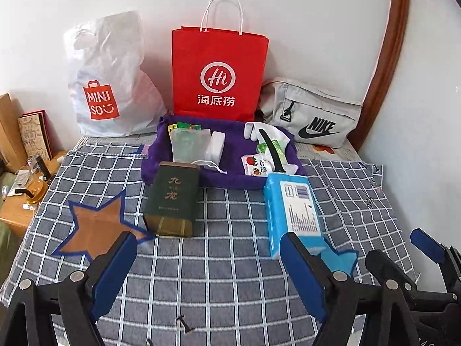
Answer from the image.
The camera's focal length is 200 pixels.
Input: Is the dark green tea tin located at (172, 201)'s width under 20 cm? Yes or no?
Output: Yes.
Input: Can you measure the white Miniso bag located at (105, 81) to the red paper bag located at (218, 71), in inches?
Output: 10.4 in.
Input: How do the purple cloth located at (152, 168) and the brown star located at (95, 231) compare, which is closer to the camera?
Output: The brown star.
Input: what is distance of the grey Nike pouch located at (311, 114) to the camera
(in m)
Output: 0.508 m.
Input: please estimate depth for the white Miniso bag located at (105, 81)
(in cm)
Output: 36.5 cm.
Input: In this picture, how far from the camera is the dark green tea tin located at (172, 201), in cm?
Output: 31.7 cm.
